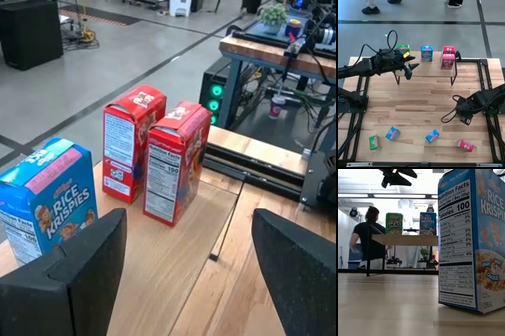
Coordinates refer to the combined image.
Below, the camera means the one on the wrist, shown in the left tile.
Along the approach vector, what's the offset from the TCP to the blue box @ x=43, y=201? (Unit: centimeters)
10.2 centimeters

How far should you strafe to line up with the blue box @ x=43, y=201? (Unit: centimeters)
left: 10.0 centimeters

